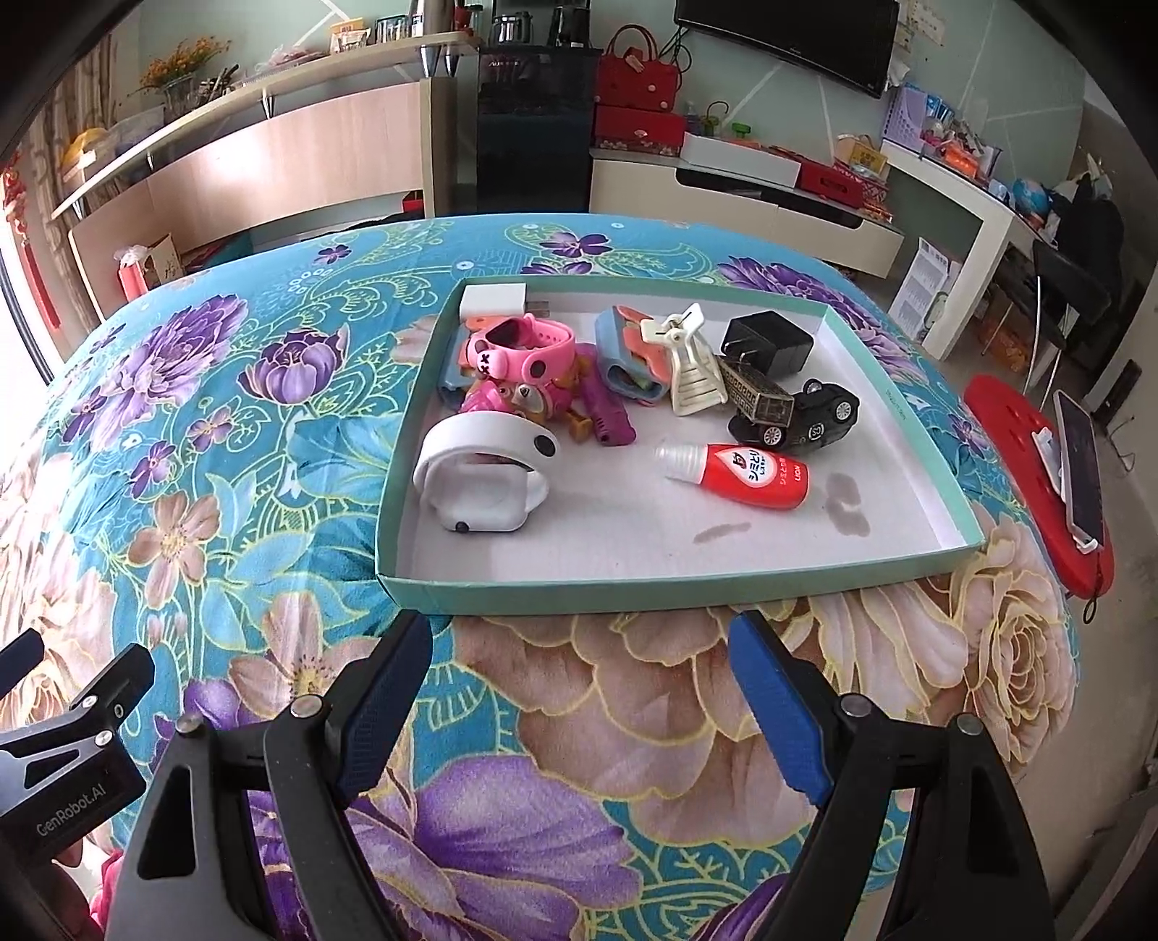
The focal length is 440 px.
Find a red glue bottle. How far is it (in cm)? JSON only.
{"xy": [746, 475], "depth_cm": 19.1}
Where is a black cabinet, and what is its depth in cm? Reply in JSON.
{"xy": [533, 124], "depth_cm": 88.8}
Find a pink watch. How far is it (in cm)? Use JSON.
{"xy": [525, 352], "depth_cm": 18.4}
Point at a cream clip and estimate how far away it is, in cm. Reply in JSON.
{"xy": [688, 363], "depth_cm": 21.9}
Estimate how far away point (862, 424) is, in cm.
24.8
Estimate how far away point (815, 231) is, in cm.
122.1
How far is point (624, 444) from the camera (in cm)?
22.1
